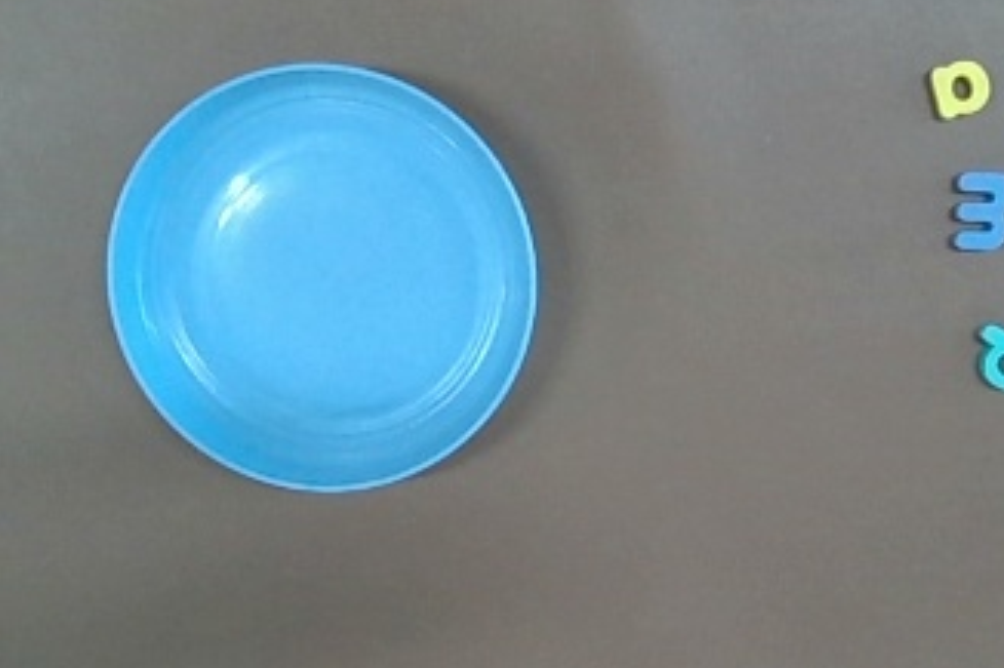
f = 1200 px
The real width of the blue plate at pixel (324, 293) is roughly 7.7 in.
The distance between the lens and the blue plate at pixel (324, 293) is 22.4 in.
